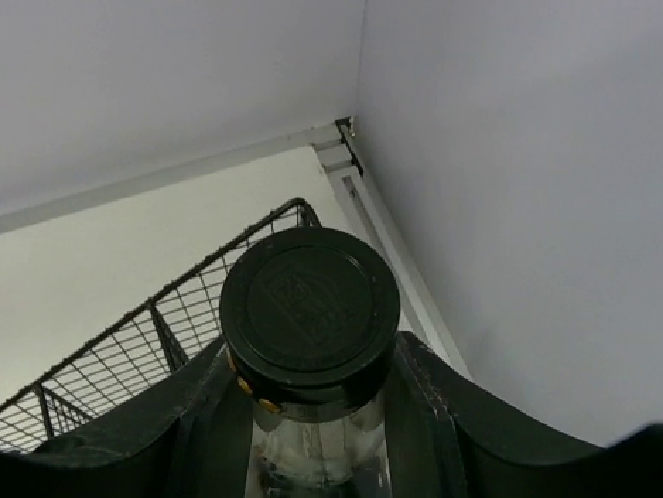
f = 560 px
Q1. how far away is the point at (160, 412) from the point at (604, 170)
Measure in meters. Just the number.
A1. 0.268

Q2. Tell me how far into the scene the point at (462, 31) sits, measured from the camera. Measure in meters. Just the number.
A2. 0.367

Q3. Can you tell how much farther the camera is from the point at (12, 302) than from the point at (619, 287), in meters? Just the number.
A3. 0.167

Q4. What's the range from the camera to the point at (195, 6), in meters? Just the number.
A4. 0.429

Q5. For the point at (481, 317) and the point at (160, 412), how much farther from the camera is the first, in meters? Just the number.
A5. 0.367

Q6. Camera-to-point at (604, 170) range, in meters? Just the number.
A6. 0.286

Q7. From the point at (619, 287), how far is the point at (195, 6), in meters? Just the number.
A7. 0.356

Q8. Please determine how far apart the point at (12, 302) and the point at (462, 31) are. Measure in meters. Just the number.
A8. 0.418

